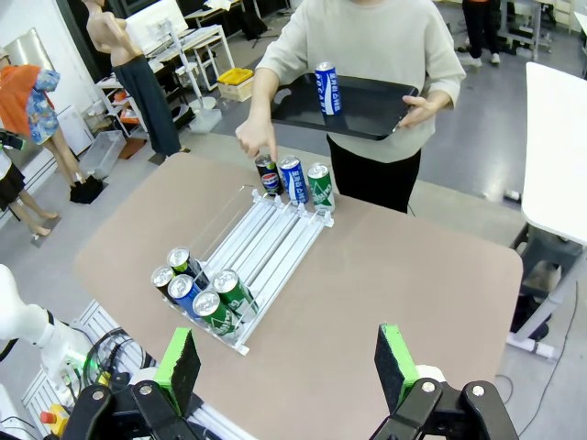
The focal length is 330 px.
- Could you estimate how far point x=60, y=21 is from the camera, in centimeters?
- approximately 274.3 cm
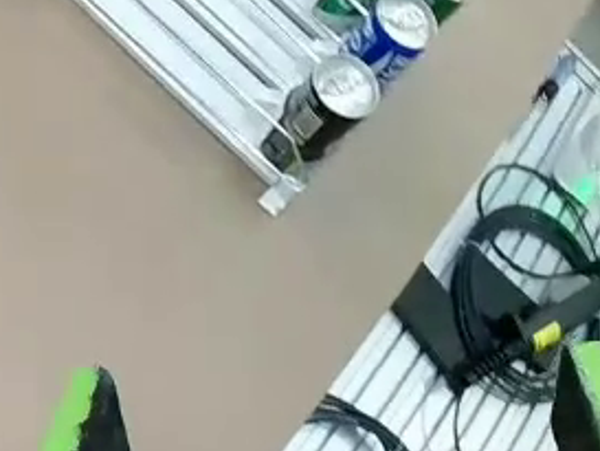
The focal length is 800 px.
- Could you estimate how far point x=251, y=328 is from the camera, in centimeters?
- approximately 61.1 cm
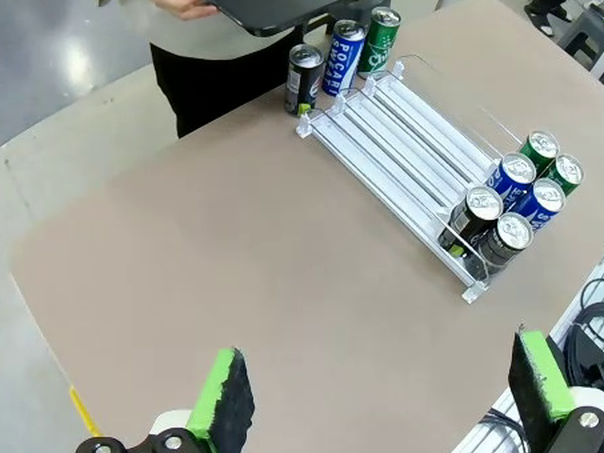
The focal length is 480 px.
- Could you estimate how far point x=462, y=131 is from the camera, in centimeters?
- approximately 80.6 cm
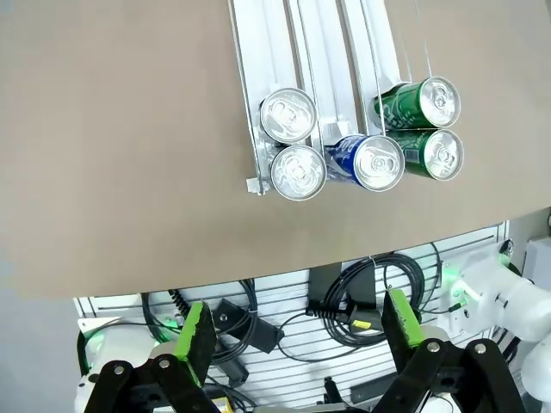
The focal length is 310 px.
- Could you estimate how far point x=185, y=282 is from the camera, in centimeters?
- approximately 42.9 cm
